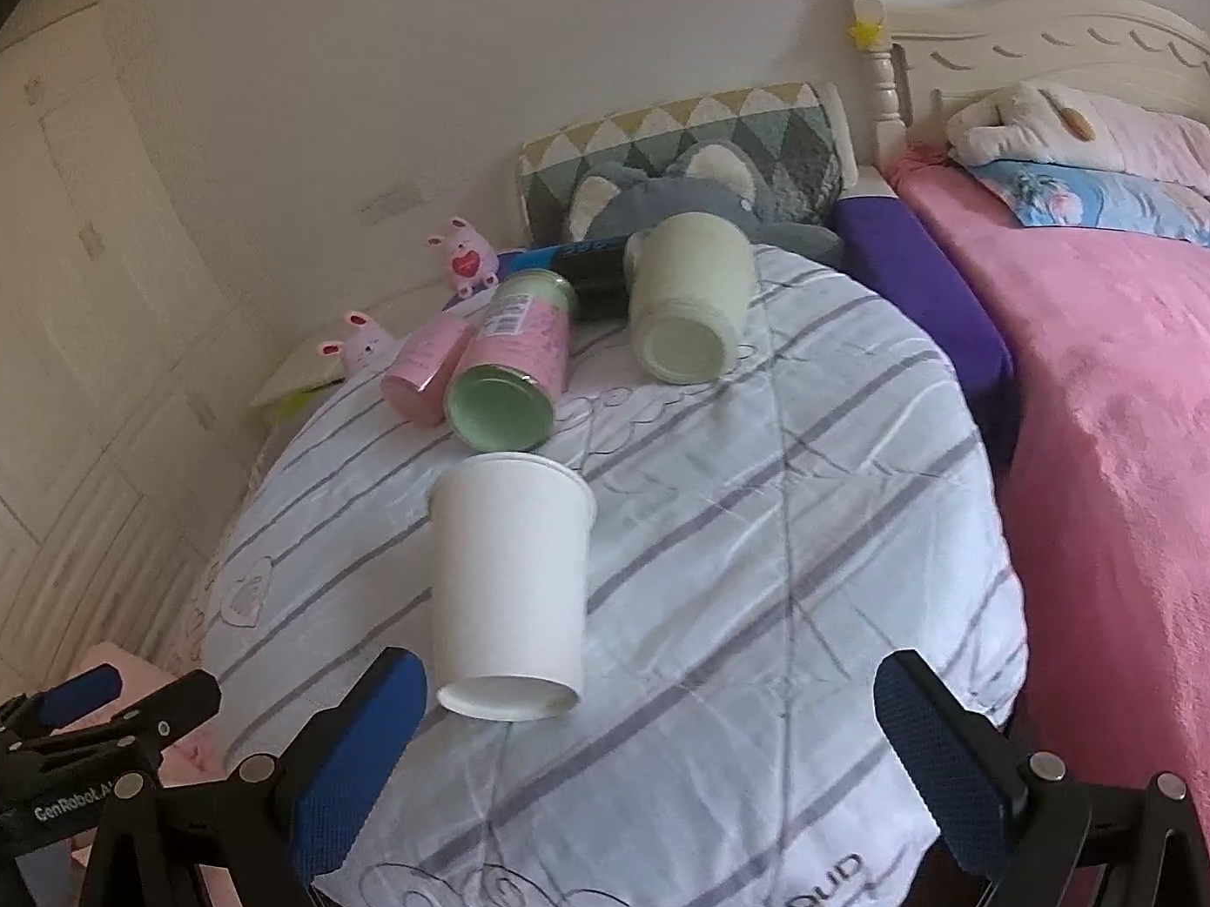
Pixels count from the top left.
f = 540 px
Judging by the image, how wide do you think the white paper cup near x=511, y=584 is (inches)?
2.3 in
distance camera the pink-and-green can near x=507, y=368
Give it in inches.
Maybe 11.1 in.
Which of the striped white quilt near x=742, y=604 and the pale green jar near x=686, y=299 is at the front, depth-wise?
The striped white quilt, it seems.
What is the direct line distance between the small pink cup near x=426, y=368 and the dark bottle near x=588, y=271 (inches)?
Close to 5.4 in.
